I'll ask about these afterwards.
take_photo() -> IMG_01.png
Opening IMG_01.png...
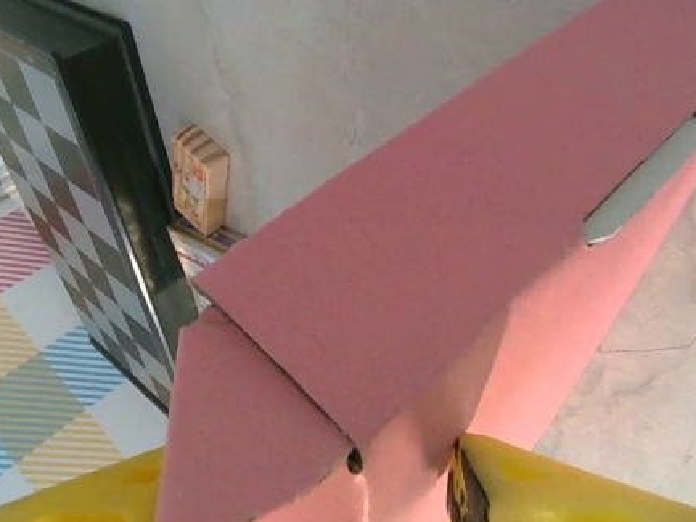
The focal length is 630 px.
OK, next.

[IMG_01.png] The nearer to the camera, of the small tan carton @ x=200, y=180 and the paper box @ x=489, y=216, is the paper box.
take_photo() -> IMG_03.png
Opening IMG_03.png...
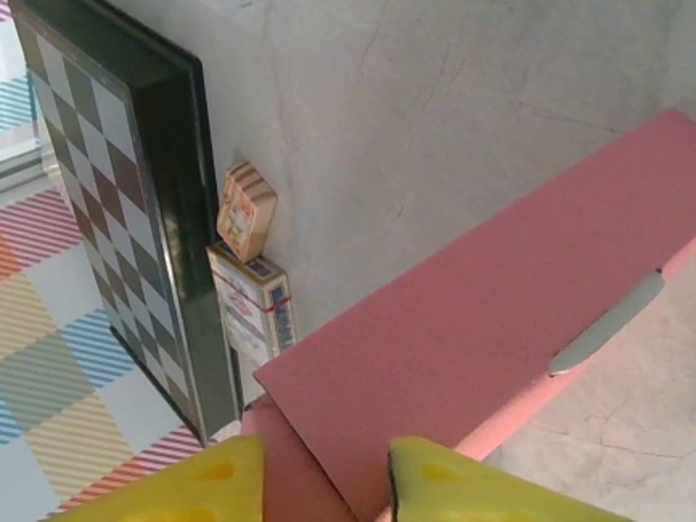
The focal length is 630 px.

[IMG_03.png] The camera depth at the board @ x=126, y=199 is 40 cm.
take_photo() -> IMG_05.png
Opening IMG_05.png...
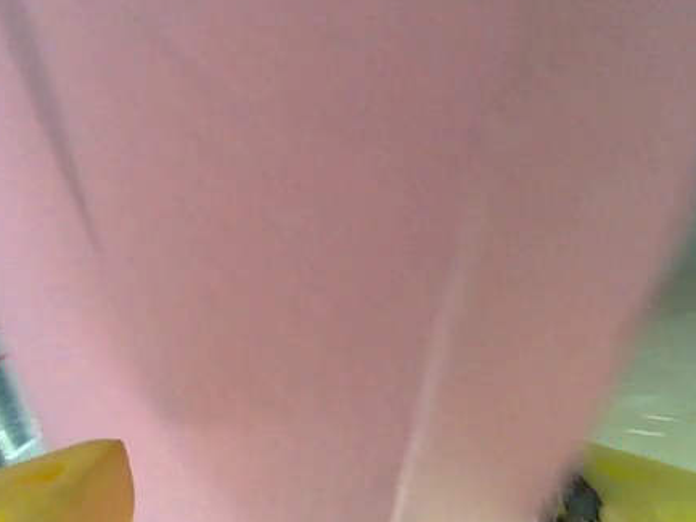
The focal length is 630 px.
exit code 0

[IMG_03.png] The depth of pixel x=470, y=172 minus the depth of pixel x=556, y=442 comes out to -3 cm.
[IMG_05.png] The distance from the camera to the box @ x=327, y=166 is 10 cm.
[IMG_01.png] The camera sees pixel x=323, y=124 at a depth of 25 cm.
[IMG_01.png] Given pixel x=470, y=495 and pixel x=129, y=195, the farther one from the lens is pixel x=129, y=195.
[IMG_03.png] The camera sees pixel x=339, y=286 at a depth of 33 cm.
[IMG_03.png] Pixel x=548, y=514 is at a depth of 7 cm.
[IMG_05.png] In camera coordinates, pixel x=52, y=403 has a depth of 28 cm.
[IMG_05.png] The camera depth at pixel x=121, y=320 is 19 cm.
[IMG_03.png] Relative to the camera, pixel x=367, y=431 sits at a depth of 10 cm.
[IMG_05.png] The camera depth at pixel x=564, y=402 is 10 cm.
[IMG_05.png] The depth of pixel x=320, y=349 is 13 cm.
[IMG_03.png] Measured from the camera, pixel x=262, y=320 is 38 cm away.
